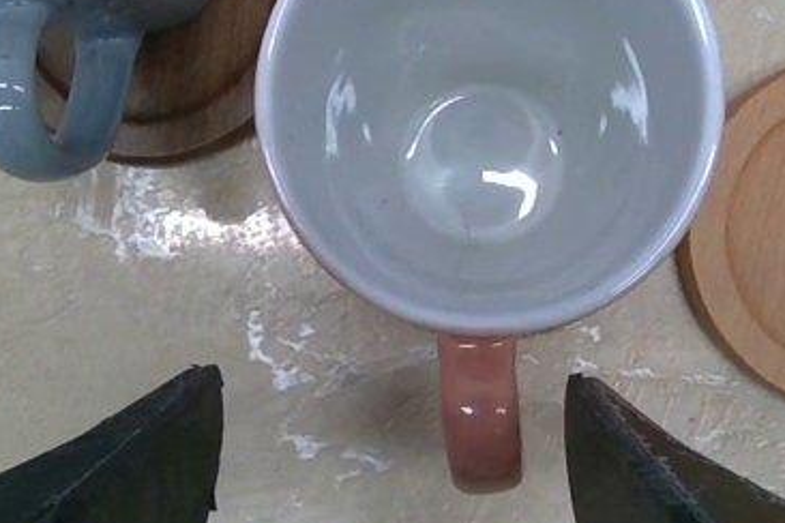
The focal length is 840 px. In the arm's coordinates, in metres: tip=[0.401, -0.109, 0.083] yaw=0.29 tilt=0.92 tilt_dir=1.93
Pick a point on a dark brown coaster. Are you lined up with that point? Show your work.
Dark brown coaster: at (194, 76)
Where the gripper would land, going straight down: (422, 368)
Gap right in the picture ≈ -0.058 m
Gap up in the picture ≈ 0.074 m
Picture right, in the arm's axes = (cos(yaw), sin(yaw)) = (cos(0.29), sin(0.29)) = (0.958, 0.286)
Picture up, in the arm's axes = (-sin(yaw), cos(yaw)) = (-0.286, 0.958)
Move = gap right × picture right + gap up × picture up = -0.058 × (0.958, 0.286) + 0.074 × (-0.286, 0.958) = (-0.077, 0.054) m
Goal = tip + move = (0.401, -0.109) + (-0.077, 0.054) = (0.324, -0.055) m
Distance to move = √((-0.077)² + 0.054²) = 0.094 m
Lined up (within 0.02 m)? 0.094 ≥ 0.02, so no
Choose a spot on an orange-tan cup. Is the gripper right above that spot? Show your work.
Orange-tan cup: at (494, 91)
Where the gripper would land, going straight down: (422, 368)
Gap right in the picture ≈ 0.018 m
Gap up in the picture ≈ 0.069 m
Picture right, in the arm's axes = (cos(yaw), sin(yaw)) = (cos(0.29), sin(0.29)) = (0.958, 0.286)
Picture up, in the arm's axes = (-sin(yaw), cos(yaw)) = (-0.286, 0.958)
Move = gap right × picture right + gap up × picture up = 0.018 × (0.958, 0.286) + 0.069 × (-0.286, 0.958) = (-0.002, 0.071) m
Goal = tip + move = (0.401, -0.109) + (-0.002, 0.071) = (0.399, -0.038) m
Distance to move = √((-0.002)² + 0.071²) = 0.071 m
Lined up (within 0.02 m)? 0.071 ≥ 0.02, so no
